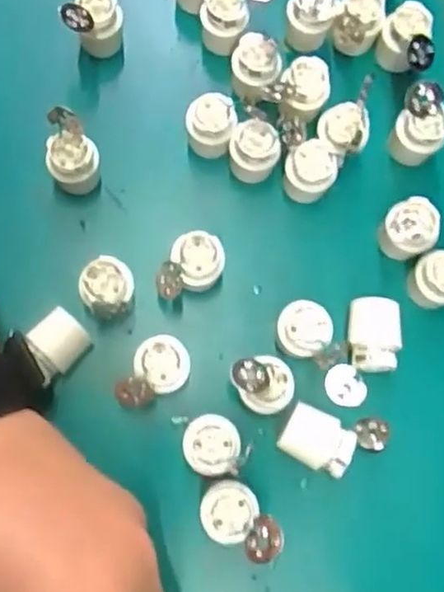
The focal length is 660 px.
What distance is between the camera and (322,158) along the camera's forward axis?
275 millimetres

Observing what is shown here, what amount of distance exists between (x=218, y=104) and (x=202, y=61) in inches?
1.84

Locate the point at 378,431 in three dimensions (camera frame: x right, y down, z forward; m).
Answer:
(0.063, 0.054, 0.270)

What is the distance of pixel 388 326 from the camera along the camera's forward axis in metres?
0.267

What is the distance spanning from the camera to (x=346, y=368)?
0.908 ft

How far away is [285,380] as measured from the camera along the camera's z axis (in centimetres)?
25.5

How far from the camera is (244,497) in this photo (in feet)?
0.811

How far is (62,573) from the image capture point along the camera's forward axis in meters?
0.192

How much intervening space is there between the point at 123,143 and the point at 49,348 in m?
0.102

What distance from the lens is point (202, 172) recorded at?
0.977ft

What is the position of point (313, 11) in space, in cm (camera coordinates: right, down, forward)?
(4.0, -12.4, 28.5)

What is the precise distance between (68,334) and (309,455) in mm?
105

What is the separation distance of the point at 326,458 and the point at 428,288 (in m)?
0.080

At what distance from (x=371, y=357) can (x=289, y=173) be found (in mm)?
83

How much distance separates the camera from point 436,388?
29.2cm

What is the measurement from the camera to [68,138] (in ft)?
0.874

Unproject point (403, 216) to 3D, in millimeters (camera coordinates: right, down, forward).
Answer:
(75, -33, 274)
